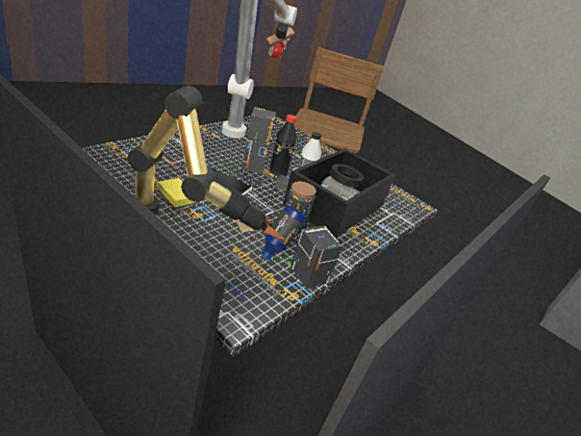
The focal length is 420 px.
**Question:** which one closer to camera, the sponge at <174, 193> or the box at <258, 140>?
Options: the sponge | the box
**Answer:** the sponge

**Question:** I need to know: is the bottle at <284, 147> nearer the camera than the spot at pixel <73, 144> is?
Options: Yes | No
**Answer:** No

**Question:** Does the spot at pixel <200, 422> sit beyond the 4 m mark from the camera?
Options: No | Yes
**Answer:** No

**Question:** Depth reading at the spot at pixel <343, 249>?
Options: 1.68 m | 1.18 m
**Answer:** 1.18 m

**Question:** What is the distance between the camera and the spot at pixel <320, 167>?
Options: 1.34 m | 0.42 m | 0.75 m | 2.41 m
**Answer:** 1.34 m

